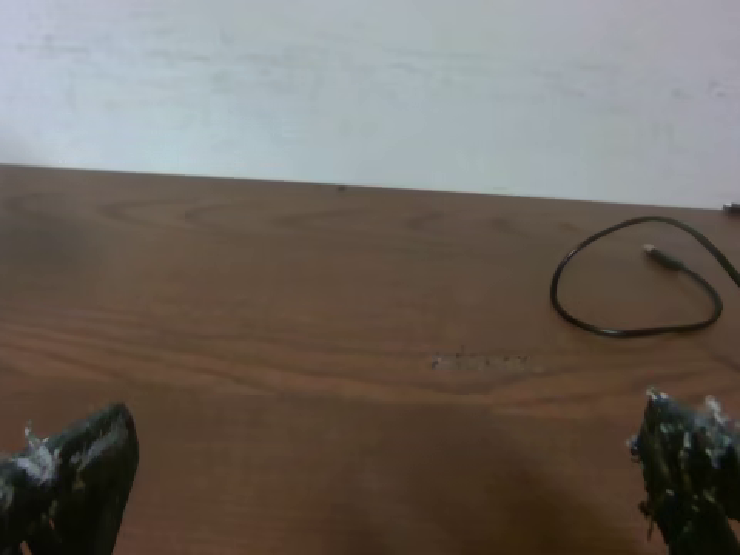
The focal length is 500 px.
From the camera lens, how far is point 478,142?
0.58 meters

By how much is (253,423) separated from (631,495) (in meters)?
0.22

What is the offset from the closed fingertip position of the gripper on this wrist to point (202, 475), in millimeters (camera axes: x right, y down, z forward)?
(-93, 74, 181)

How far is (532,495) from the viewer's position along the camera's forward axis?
270 mm

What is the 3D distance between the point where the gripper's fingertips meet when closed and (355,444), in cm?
21.1

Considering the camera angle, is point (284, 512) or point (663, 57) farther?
point (663, 57)

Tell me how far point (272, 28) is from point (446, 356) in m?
0.40

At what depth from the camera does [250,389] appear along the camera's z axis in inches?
13.02

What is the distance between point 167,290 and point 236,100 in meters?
0.26

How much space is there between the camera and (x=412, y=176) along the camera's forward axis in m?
0.61

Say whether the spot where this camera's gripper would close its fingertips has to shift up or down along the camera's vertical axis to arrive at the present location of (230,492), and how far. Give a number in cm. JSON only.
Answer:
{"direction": "down", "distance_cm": 8.1}

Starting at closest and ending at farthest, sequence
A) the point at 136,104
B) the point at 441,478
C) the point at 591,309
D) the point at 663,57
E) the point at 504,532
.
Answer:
the point at 504,532 < the point at 441,478 < the point at 591,309 < the point at 663,57 < the point at 136,104

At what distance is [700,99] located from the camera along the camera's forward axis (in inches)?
20.98

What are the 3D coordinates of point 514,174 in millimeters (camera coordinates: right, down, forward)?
(173, -123, 595)

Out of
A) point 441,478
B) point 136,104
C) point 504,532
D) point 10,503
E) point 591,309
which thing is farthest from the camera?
point 136,104

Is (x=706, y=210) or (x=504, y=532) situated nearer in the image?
(x=504, y=532)

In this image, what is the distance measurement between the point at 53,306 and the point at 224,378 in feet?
0.56

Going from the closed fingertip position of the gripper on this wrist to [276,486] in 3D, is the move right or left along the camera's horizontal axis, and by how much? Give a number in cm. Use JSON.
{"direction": "left", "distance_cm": 5.2}

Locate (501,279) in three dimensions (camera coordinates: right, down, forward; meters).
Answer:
(0.119, 0.002, 0.450)

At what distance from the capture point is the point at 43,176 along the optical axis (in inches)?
24.15

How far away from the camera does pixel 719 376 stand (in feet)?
1.15

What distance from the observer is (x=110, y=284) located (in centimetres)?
42.5

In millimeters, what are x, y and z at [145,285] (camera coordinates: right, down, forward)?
(-190, 7, 427)

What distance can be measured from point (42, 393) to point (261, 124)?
37.7cm

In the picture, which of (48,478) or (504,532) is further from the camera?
(504,532)

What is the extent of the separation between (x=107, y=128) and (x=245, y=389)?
0.44 meters

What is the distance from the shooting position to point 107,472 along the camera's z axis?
0.278 ft
